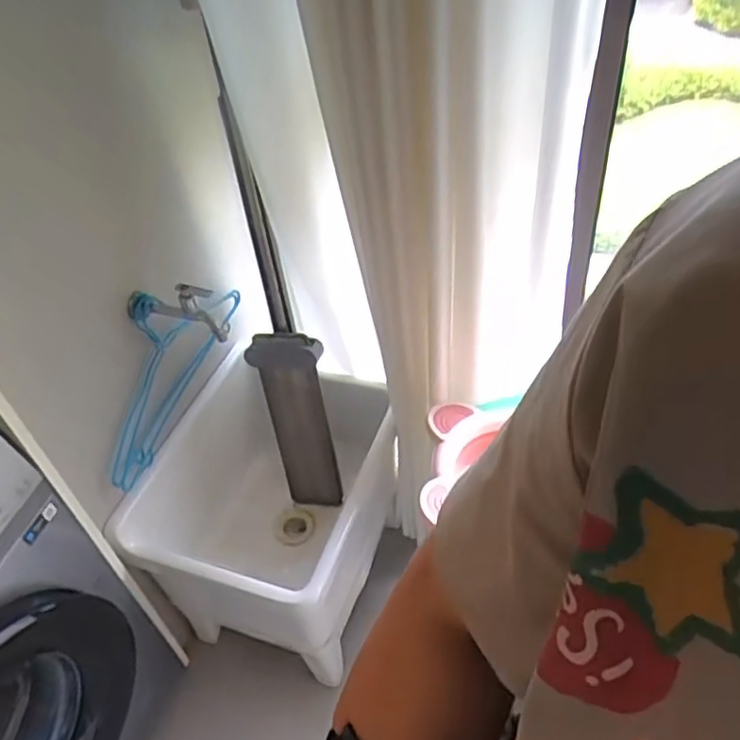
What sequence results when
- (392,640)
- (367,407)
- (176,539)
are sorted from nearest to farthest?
(392,640) < (176,539) < (367,407)

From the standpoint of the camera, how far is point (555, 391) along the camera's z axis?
264 mm

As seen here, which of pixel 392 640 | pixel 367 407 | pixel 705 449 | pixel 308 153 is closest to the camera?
pixel 705 449

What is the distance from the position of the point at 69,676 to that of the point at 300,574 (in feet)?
1.523

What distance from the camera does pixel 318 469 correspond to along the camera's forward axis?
1.437 m

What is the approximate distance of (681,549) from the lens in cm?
19.6

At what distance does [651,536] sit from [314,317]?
120.8 cm

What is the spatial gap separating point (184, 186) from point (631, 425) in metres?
1.448

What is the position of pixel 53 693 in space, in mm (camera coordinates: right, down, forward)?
(-484, 494, 1039)

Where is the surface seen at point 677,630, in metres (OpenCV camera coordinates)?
(0.091, 0.077, 0.201)

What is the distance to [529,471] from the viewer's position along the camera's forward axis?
25.6 centimetres

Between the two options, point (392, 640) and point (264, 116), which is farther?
point (264, 116)

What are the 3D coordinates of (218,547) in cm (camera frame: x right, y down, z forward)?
(-28.5, 33.5, 128.3)

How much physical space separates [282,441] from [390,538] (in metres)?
0.354

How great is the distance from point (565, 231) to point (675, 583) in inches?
40.14

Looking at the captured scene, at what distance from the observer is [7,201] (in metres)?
1.116

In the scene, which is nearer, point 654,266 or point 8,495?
point 654,266

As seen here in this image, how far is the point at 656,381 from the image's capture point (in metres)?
0.192

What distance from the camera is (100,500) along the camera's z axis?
113.4 cm

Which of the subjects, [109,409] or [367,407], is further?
[367,407]

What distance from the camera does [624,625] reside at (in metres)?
0.211

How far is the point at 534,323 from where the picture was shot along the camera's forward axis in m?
1.363

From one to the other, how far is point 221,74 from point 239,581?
0.818 meters
